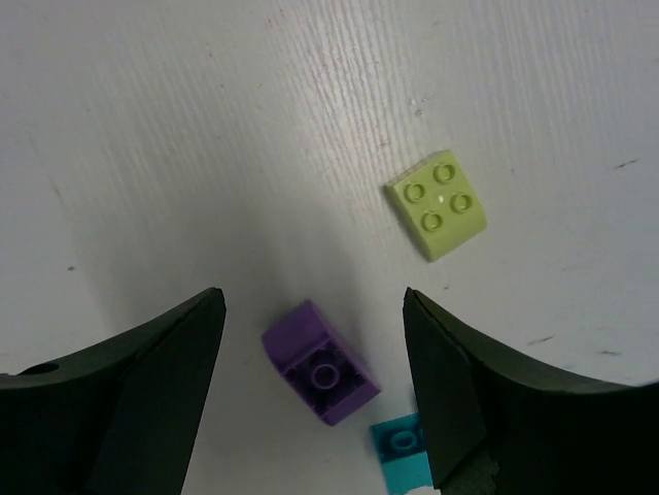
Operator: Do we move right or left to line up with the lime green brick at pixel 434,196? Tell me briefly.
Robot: Right, judging by the image.
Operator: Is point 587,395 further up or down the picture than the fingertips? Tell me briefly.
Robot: Point 587,395 is further down in the picture.
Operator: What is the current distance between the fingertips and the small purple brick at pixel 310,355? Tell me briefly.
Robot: Around 0.057 m, I'd say.
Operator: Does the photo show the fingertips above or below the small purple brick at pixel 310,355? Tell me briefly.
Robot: The fingertips appear above the small purple brick at pixel 310,355 in the photo.
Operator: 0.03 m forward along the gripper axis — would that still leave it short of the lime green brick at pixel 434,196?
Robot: yes
